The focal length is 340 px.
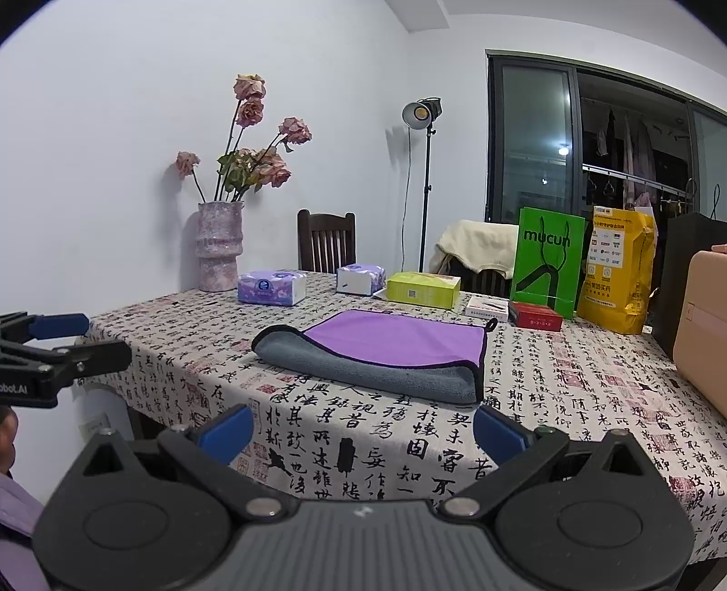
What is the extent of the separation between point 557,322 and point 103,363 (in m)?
0.766

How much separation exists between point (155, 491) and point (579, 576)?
0.076m

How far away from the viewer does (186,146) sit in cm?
73.9

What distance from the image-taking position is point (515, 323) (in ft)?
2.257

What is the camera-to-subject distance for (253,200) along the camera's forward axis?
3.443ft

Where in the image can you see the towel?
(386,358)

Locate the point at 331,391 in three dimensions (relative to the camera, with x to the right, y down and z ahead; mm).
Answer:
(-39, 74, 382)

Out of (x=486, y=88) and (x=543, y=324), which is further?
(x=486, y=88)

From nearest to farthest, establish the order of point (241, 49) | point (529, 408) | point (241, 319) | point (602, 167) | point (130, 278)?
point (529, 408) → point (241, 319) → point (130, 278) → point (241, 49) → point (602, 167)

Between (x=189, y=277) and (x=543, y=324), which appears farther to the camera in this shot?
(x=189, y=277)

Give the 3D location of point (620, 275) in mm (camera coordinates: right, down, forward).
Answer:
(636, -129, 658)

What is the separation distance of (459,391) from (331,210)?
1.328 metres

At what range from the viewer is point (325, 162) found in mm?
1388

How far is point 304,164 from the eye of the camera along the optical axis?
1.250m

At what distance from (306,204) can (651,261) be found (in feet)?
4.138

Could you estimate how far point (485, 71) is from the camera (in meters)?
1.783

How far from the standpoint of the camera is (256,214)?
1.078 metres

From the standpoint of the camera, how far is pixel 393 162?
2.050 meters
